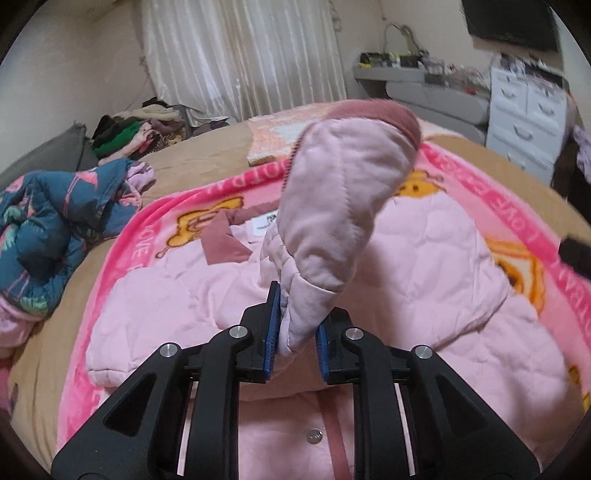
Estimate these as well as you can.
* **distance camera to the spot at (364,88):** 2.34 meters
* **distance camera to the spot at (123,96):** 1.70 meters
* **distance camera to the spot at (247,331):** 0.07 meters
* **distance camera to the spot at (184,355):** 0.06 meters
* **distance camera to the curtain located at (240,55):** 1.82 meters
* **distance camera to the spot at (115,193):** 0.60 meters
